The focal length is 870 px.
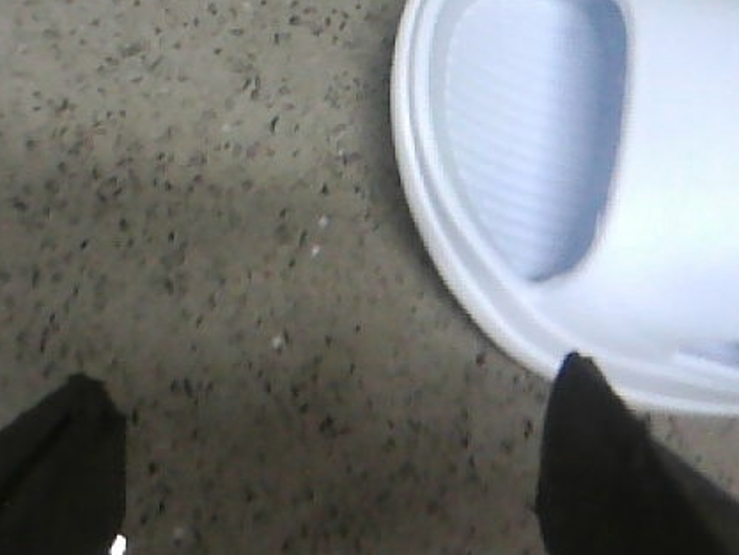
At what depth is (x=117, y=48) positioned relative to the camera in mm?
203

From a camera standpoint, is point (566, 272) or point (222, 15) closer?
point (566, 272)

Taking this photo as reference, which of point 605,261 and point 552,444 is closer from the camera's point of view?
point 552,444

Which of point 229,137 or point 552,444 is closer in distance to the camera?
point 552,444

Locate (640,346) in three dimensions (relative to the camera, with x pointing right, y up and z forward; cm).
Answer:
(6.0, -1.5, 19.6)

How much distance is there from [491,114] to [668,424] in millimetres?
91

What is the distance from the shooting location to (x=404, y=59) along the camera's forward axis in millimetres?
191

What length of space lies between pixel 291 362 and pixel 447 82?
0.074m

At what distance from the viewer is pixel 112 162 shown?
0.198 metres

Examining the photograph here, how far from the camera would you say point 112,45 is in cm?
20.3

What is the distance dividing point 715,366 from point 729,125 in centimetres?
5.4

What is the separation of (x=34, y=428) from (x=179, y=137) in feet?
0.394

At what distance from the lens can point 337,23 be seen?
8.62 inches

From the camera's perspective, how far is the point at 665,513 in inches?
3.48

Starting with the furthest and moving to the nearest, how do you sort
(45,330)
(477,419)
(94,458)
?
(477,419), (45,330), (94,458)

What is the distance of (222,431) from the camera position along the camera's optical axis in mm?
193

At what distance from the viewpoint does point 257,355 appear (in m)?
0.198

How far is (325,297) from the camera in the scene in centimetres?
20.5

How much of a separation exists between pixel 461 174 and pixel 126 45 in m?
0.085

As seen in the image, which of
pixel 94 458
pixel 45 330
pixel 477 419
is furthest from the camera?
pixel 477 419

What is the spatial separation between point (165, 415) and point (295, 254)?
0.047 m

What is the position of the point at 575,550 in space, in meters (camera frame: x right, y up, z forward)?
(0.025, -0.033, 0.106)

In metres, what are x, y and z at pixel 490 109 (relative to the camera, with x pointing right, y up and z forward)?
(0.028, 0.039, 0.203)
